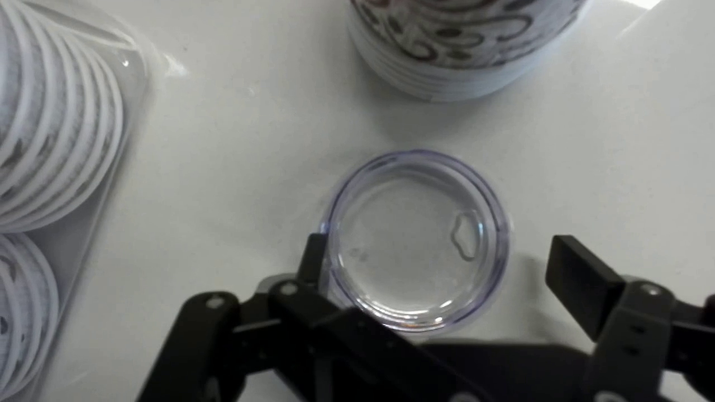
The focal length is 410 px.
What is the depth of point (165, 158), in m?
0.18
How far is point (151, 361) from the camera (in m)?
0.19
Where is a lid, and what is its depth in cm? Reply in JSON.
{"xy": [415, 225], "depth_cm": 17.5}
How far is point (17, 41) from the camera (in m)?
0.12
